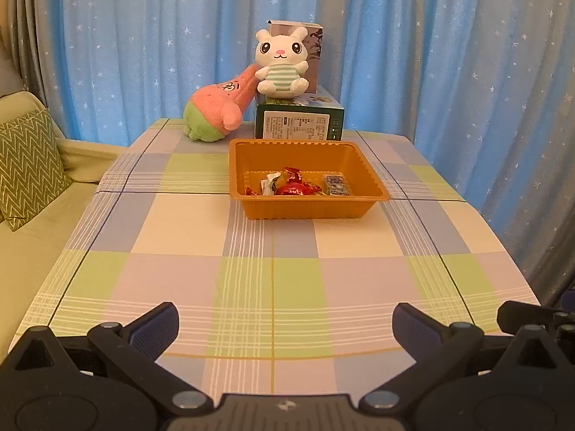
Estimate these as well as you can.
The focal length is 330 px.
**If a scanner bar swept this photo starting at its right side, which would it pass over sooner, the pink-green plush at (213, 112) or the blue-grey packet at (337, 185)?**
the blue-grey packet

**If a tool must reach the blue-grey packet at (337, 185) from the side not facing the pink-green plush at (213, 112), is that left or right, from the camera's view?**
right

